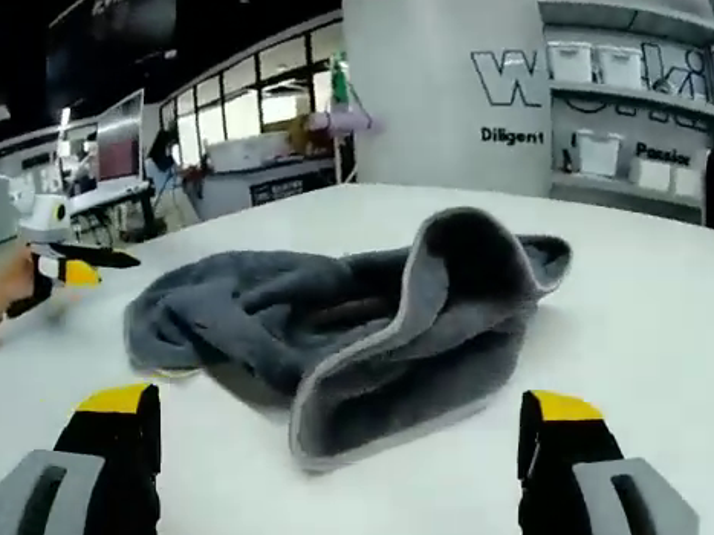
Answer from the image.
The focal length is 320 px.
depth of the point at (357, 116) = 88.7 inches
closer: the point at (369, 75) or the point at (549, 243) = the point at (549, 243)
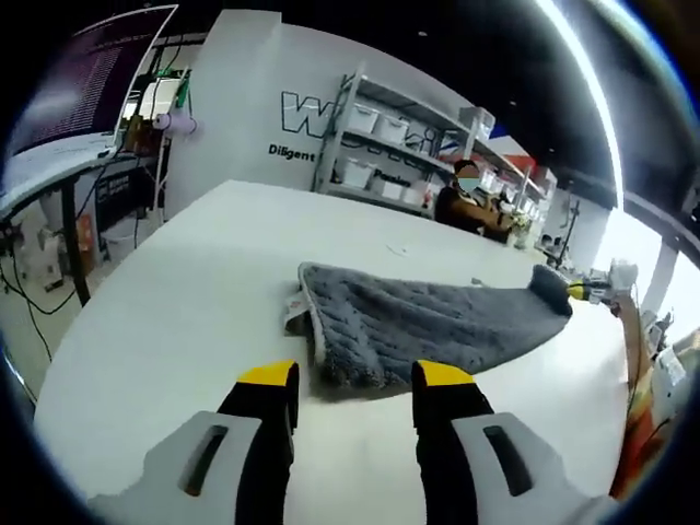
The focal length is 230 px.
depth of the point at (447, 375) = 3.5 inches
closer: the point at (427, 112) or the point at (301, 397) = the point at (301, 397)
